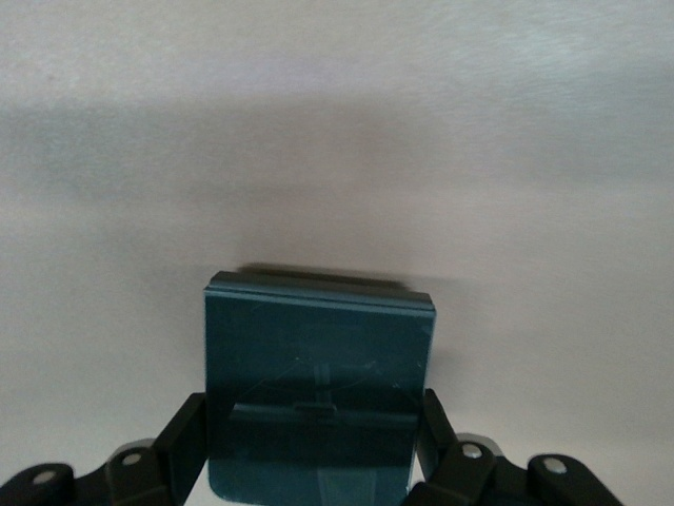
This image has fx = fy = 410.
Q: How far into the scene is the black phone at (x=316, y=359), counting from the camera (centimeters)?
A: 12.4 centimeters
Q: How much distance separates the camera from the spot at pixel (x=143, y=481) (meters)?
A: 0.095 meters
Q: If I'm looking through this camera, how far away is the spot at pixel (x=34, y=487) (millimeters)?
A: 95 millimeters
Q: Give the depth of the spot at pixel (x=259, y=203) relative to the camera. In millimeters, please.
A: 133 millimeters
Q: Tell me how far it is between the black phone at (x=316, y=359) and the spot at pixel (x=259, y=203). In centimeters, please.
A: 5.3 centimeters
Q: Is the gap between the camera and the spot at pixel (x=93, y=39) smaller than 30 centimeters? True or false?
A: true
